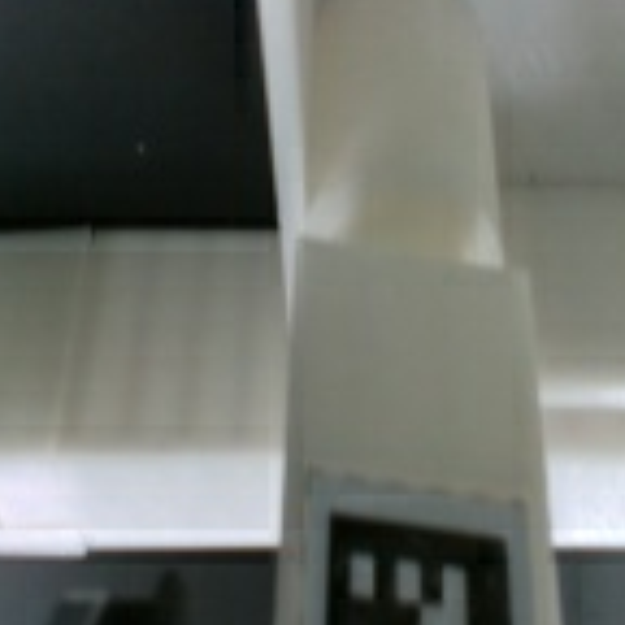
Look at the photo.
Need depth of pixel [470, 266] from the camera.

91 mm.

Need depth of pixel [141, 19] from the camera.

122 mm.

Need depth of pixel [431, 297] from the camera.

89 mm.

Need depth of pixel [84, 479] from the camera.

134 mm.

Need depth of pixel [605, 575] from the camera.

208 mm.

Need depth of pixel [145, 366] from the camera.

136 mm.

